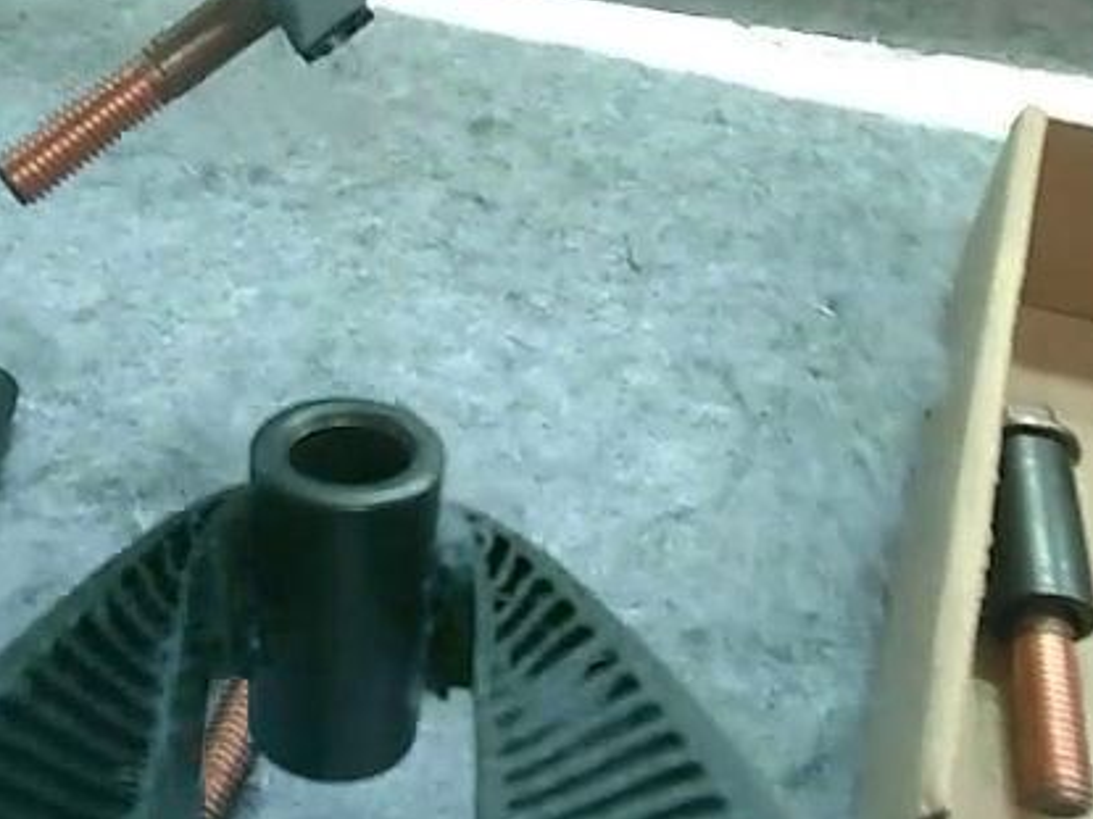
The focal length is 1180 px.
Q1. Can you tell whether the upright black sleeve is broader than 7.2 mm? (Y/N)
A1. Y

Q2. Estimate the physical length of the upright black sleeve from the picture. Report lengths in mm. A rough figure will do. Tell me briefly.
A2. I make the upright black sleeve about 40 mm.

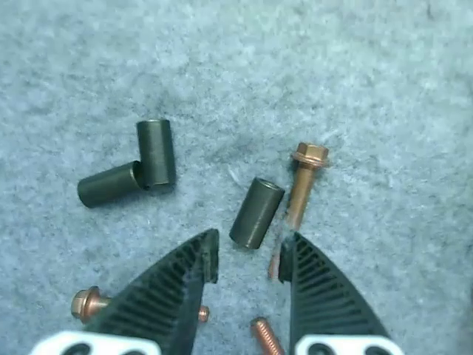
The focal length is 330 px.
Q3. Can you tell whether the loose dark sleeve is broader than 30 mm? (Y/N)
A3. N

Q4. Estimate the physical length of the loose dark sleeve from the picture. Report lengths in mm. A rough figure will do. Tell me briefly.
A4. I make the loose dark sleeve about 36 mm.

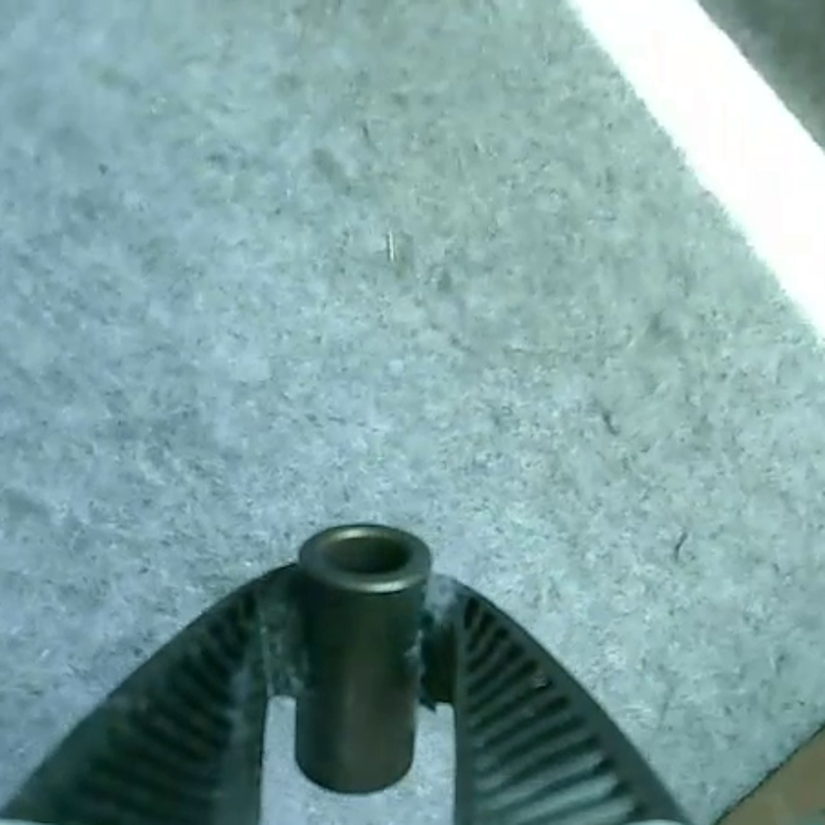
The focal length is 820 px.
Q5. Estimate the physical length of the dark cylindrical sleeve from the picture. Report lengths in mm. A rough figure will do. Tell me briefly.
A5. I make the dark cylindrical sleeve about 39 mm.

